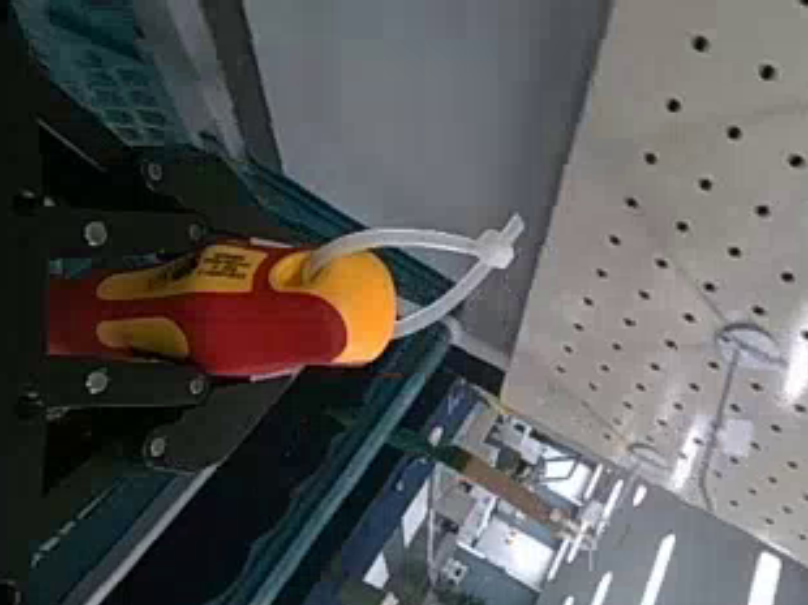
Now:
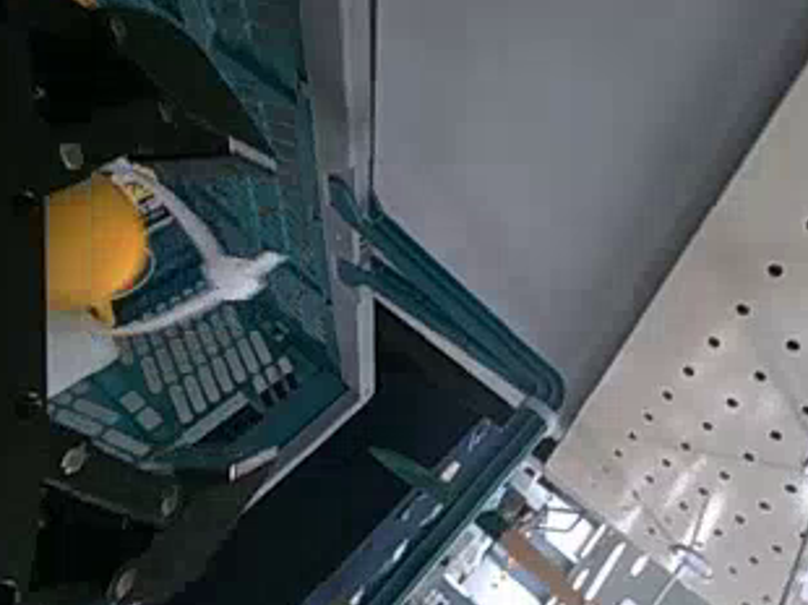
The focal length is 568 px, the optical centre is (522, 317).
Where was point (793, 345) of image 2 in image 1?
[682, 227]
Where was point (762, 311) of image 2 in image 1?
[648, 201]
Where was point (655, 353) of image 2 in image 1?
[567, 264]
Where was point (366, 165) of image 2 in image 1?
[230, 116]
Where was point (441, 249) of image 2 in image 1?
[358, 207]
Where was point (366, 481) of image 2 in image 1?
hidden
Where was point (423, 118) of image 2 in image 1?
[308, 77]
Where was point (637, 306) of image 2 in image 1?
[548, 225]
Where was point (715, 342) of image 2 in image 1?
[616, 241]
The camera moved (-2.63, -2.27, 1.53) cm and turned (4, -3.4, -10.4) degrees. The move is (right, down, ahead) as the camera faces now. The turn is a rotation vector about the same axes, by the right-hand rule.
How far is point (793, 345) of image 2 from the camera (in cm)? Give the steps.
Same point in image 1: (682, 227)
Lens distortion: small
Without the rotation = (682, 227) rotated by (-4, 3.4, 10.4) degrees = (728, 299)
Shift in x = 728 - 793 = -65 px
Pixels from centre = 728 - 522 = 206 px
Depth = (focal length * move right - pixels from centre * move ahead) / shift = (568 * (-2.63) - 206 * 1.53) / (-65) = (-1493.84 - 315.18) / (-65) = -1809.02 / (-65) = 27.8 cm
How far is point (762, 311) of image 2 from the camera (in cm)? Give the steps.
Same point in image 1: (648, 201)
Lens distortion: small
Without the rotation = (648, 201) rotated by (-4, 3.4, 10.4) degrees = (698, 268)
Shift in x = 698 - 762 = -64 px
Pixels from centre = 698 - 522 = 176 px
Depth = (focal length * move right - pixels from centre * move ahead) / shift = (568 * (-2.63) - 176 * 1.53) / (-64) = (-1493.84 - 269.28) / (-64) = -1763.12 / (-64) = 27.5 cm
